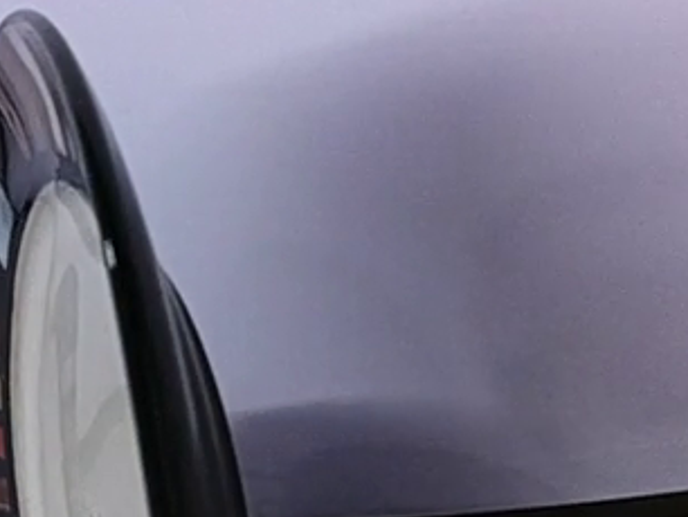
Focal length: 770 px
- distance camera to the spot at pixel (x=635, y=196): 36.9 centimetres.
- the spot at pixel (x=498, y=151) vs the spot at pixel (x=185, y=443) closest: The spot at pixel (x=185, y=443).
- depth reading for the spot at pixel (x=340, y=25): 34.3 centimetres.
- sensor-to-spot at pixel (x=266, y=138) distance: 38.6 centimetres.
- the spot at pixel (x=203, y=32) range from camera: 35.5 centimetres.
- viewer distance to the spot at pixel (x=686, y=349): 41.8 centimetres.
